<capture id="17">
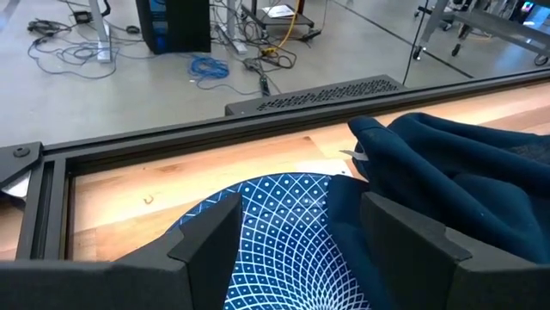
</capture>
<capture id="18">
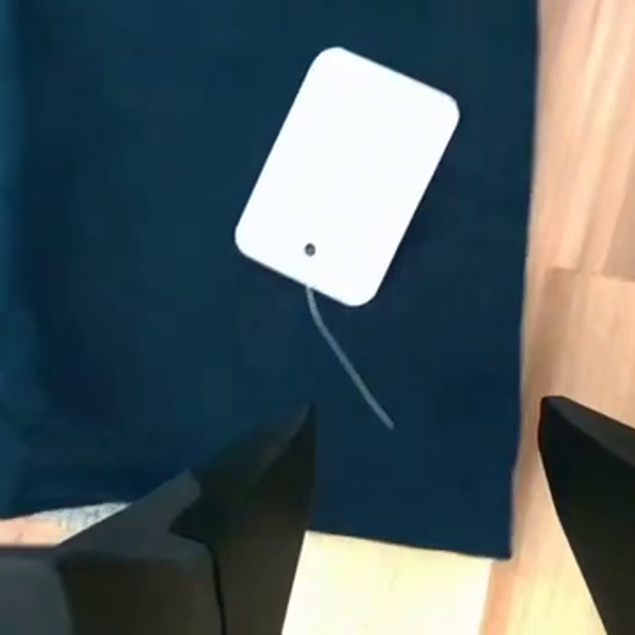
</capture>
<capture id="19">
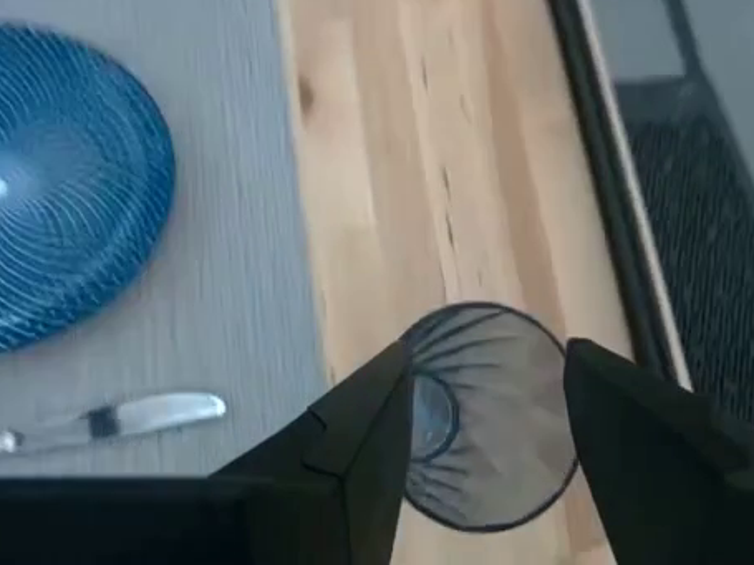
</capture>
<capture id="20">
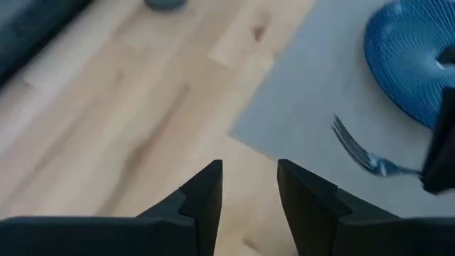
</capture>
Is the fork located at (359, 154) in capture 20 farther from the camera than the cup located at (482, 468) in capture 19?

no

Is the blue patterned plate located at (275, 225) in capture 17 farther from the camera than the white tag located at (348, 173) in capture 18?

yes

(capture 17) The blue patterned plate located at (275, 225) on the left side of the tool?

yes

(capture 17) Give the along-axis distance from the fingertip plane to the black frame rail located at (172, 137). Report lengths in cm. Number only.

14.3

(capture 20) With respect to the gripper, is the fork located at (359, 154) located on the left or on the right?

right

